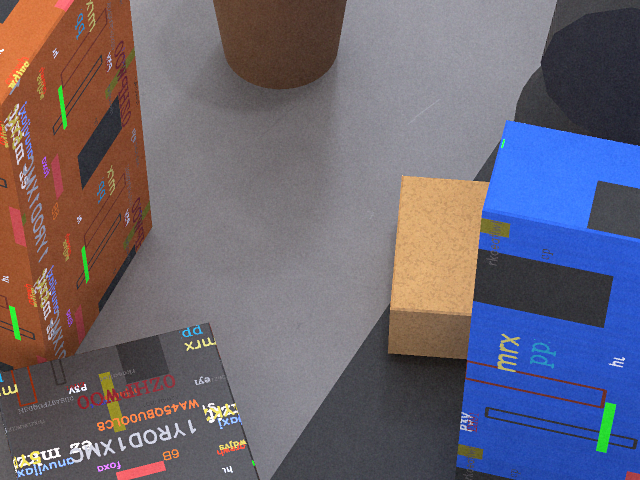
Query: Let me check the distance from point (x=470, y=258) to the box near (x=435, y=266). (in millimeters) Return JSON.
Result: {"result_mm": 15}
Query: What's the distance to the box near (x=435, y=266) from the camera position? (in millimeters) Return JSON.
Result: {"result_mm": 860}
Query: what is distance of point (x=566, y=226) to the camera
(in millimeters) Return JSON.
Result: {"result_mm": 697}
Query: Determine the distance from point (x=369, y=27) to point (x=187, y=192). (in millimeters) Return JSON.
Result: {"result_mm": 123}
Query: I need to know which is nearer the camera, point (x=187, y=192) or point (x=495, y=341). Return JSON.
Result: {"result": "point (x=495, y=341)"}
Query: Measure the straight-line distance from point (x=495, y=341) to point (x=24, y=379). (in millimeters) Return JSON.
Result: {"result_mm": 191}
